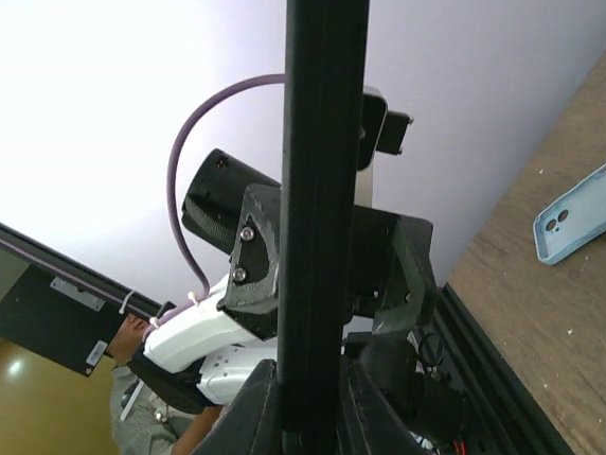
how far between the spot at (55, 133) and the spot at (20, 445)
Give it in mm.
2643 millimetres
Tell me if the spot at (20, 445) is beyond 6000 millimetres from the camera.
No
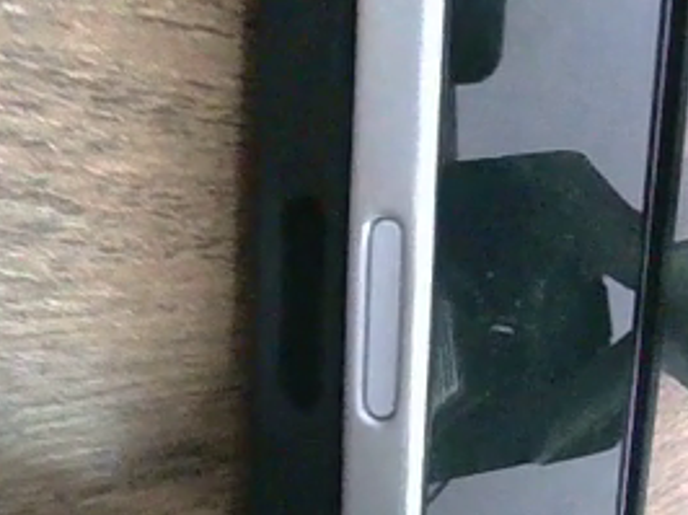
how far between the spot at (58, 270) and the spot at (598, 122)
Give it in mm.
58 millimetres
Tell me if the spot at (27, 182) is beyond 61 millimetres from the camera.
Yes
